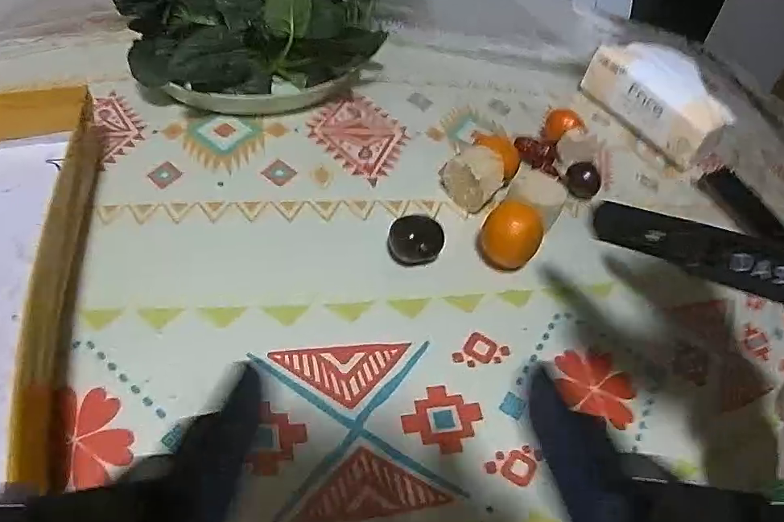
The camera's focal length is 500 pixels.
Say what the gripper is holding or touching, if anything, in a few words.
Not holding any object
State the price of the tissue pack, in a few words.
Can't tell from the photo
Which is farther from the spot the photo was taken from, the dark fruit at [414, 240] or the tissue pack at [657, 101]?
tissue pack
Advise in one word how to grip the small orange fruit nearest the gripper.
Gently
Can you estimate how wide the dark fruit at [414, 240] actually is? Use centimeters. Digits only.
3.0
